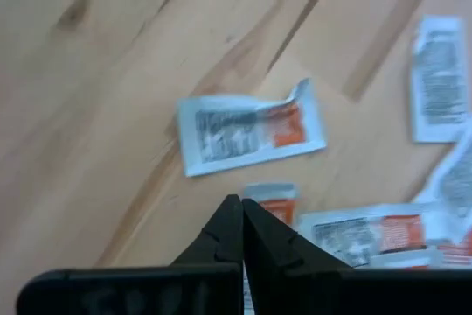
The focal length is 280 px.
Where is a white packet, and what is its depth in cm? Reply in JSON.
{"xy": [242, 130], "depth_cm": 12.6}
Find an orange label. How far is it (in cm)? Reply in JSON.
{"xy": [401, 227], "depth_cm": 13.0}
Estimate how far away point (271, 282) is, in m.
0.069
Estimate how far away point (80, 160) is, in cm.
11.8
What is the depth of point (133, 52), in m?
0.123
